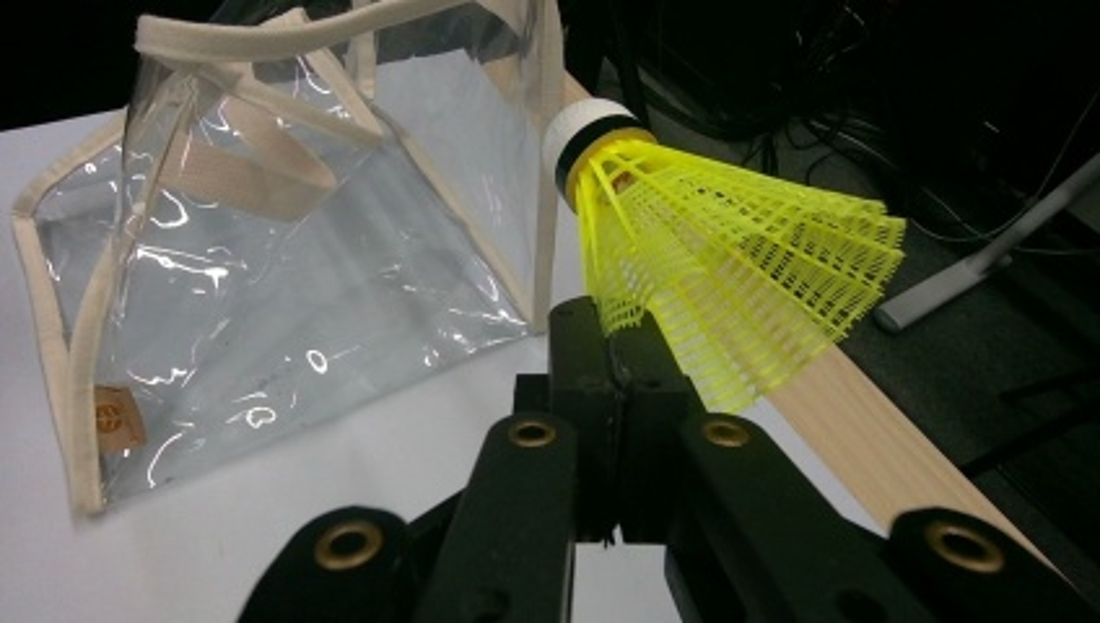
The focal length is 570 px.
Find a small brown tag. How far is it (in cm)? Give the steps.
Location: (120, 427)
Opposite edges: (120, 388), (120, 450)
Span in pixels = 450 − 388 = 62 px
Actual span ≈ 3.0 cm
Depth = focal length × actual span / span in pixels = 570 × 3.0 / 62 = 27.6 cm
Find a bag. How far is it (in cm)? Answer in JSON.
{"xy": [284, 240], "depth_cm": 36.4}
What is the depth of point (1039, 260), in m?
1.44
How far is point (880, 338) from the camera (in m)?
1.24
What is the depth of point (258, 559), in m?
0.26
